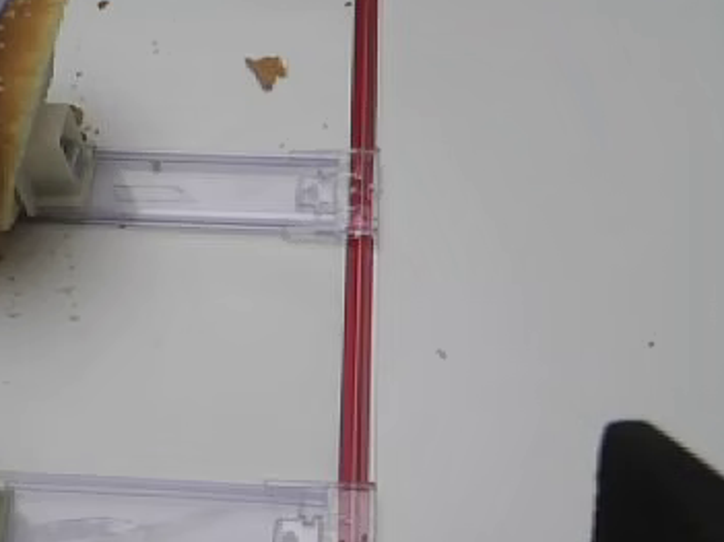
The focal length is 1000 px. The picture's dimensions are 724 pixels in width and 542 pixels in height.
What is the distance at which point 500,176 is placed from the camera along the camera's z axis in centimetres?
40.4

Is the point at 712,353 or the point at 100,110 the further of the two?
the point at 100,110

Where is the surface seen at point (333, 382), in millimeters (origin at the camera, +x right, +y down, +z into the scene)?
(-10, 39, 358)

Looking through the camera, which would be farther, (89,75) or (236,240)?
(89,75)

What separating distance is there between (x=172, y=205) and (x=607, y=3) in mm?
214

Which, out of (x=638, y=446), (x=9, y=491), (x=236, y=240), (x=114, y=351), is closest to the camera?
(x=638, y=446)

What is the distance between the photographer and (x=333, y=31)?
1.442 feet

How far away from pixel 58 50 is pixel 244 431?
0.195 m

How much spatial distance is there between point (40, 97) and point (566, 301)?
201mm

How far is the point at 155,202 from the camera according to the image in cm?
39.1

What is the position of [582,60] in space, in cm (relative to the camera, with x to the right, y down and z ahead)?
(9.4, -9.0, 43.5)

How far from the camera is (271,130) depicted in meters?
0.411

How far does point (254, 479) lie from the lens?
0.339m

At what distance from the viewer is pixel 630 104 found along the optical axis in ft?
1.391

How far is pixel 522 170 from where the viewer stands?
40.6cm

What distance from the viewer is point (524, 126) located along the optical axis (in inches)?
16.41

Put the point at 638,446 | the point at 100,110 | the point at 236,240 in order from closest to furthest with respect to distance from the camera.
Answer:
the point at 638,446 < the point at 236,240 < the point at 100,110

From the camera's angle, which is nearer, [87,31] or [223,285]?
[223,285]

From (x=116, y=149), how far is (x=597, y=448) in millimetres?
216

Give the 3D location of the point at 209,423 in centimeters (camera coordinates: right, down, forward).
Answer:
(-5.3, 5.3, 34.8)

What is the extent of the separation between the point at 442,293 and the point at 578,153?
0.086 metres

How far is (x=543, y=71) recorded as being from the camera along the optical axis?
0.432m

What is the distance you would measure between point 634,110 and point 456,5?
9.1cm
